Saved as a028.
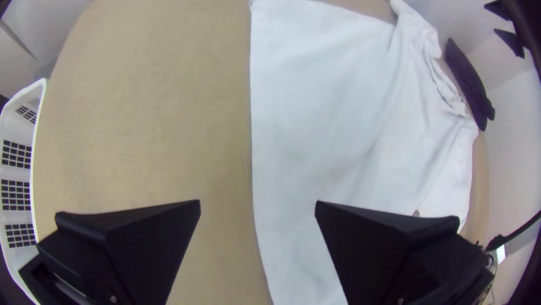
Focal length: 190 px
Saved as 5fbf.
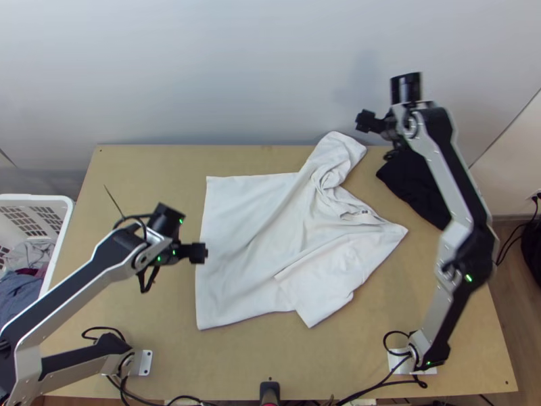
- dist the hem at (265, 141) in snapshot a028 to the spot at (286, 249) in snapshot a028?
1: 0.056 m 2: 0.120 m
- 2
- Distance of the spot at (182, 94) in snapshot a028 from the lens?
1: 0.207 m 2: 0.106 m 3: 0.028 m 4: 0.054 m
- 1
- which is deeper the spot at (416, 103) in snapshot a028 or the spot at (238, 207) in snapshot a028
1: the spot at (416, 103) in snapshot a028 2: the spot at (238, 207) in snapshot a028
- 1
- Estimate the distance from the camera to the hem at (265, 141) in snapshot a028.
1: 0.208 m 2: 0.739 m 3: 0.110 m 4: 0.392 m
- 1
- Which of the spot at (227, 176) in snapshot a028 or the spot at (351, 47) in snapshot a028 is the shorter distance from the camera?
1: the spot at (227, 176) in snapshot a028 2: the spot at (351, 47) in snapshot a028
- 1
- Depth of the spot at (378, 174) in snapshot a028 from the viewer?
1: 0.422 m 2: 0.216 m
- 2
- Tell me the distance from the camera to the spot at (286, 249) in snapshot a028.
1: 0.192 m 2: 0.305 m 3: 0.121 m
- 1
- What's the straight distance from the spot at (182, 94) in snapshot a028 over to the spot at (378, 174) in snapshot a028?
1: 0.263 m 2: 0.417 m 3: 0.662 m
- 1
